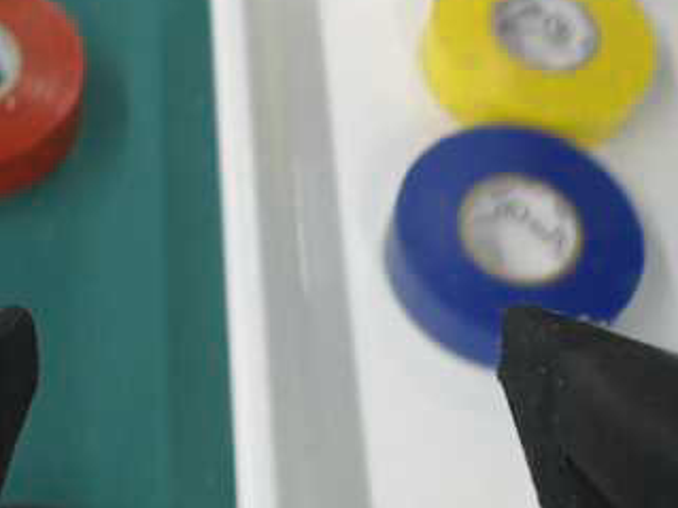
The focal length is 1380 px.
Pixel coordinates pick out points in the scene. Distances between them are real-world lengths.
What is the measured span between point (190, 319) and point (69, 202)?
0.051 metres

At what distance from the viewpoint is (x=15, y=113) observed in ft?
1.268

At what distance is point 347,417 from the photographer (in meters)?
0.373

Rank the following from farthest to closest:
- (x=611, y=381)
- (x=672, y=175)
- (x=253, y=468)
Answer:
1. (x=672, y=175)
2. (x=253, y=468)
3. (x=611, y=381)

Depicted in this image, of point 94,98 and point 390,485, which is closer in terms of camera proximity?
point 390,485

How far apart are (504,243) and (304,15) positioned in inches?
4.06

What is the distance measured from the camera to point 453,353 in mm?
388

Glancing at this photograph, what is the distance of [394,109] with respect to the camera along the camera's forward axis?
1.418ft

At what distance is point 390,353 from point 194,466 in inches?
2.55

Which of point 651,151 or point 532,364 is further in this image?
point 651,151

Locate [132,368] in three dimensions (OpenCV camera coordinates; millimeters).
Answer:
(-56, 31, 371)

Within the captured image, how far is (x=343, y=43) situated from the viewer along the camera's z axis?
44.2cm

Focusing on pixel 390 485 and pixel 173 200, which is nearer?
pixel 390 485

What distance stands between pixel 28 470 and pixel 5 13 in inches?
5.45

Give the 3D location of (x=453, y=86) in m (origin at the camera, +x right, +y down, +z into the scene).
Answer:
(0.035, -0.051, 0.425)

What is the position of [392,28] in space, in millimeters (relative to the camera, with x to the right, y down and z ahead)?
(17, -73, 449)

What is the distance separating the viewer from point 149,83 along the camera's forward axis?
16.62 inches

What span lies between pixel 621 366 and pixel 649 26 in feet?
1.098

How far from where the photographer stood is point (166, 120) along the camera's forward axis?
0.416 metres

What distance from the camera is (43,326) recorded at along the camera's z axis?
1.224 feet

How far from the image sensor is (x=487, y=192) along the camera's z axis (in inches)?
15.74

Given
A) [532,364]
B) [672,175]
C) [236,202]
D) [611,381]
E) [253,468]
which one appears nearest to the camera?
[611,381]

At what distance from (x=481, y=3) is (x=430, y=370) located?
0.122 m
